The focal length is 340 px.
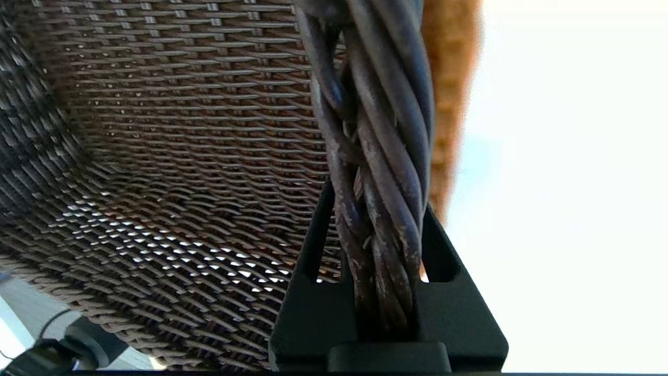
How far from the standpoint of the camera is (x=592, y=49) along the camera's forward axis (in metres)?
0.256

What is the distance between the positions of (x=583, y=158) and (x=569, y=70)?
2.99 inches

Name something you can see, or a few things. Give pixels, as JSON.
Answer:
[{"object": "orange basket", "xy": [444, 104]}]

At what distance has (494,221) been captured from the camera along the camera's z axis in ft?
1.097

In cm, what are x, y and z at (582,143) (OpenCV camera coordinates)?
(20.9, -3.8, 28.3)

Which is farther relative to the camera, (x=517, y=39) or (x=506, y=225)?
(x=506, y=225)

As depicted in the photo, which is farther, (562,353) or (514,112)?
(562,353)

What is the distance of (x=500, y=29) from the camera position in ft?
0.885

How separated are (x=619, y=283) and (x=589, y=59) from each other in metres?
0.211

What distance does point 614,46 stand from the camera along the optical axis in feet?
0.824

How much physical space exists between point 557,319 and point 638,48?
0.859 ft

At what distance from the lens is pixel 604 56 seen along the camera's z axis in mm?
255

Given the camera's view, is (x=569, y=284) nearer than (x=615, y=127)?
No

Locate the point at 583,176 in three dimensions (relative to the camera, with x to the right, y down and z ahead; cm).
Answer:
(21.7, -1.0, 29.2)

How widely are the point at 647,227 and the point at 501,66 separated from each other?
188 mm

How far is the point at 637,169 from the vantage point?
10.88 inches

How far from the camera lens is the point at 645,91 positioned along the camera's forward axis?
0.836 feet

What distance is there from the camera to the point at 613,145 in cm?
27.5
